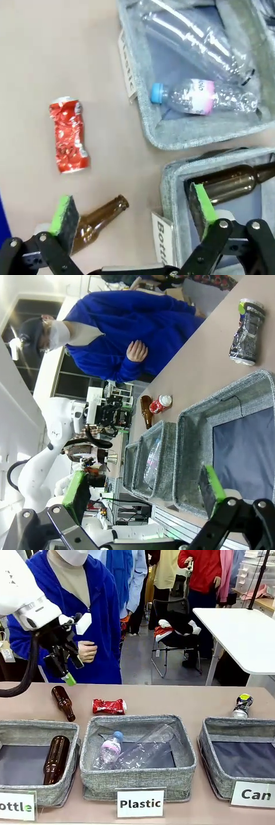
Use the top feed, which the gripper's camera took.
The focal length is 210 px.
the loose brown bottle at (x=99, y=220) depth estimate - 32 cm
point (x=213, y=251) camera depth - 8 cm
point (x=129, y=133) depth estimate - 36 cm
